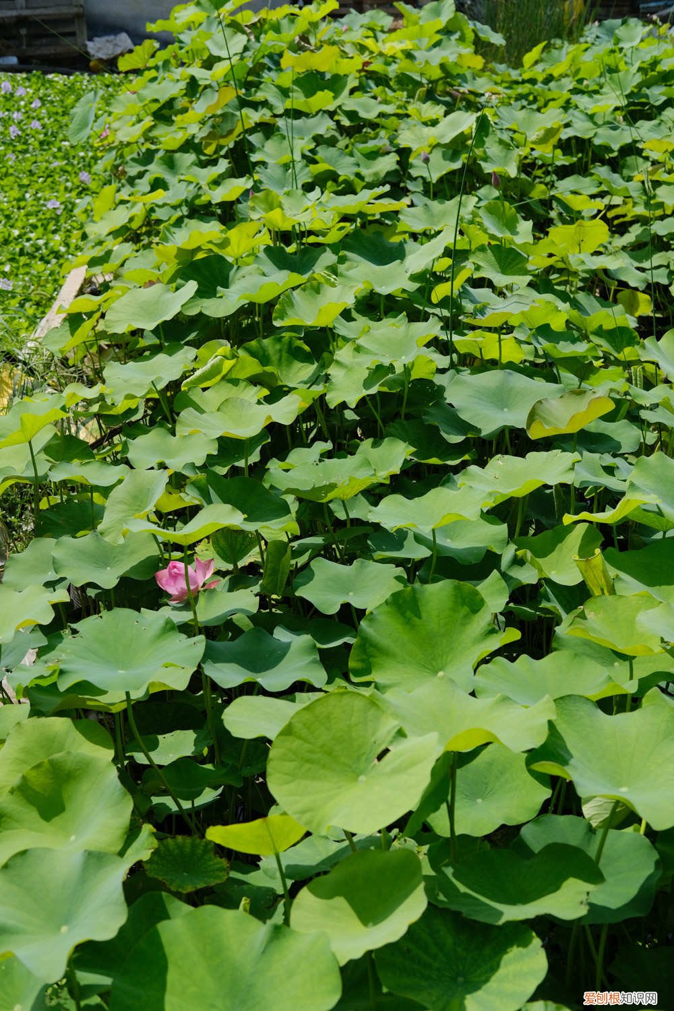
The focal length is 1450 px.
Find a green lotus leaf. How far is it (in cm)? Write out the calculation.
Location: (467, 718)
Edge pixels: (382, 703), (546, 728)
Span in pixels = √((546 − 382)² + (728 − 703)²) = 166 px
True span ≈ 48.2 cm
Depth = focal length × true span ÷ span in pixels = 1450 × 48.2 ÷ 166 = 421.0 cm
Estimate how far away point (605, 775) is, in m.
4.21
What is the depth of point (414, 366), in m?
6.00
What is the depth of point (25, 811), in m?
4.28
